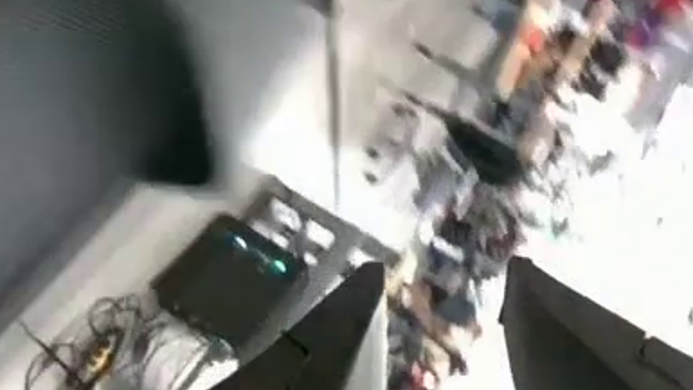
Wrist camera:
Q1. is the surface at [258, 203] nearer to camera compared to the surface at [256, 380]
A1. no

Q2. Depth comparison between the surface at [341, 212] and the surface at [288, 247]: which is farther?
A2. Looks like the surface at [341, 212].

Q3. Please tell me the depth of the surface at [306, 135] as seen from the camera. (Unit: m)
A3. It's about 3.03 metres away.

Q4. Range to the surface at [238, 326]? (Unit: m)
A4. The surface at [238, 326] sits about 2.43 metres away.

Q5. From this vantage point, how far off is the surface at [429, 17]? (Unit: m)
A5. The camera is 3.69 metres from the surface at [429, 17].

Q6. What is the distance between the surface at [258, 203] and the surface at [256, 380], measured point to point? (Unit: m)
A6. roughly 2.88 metres

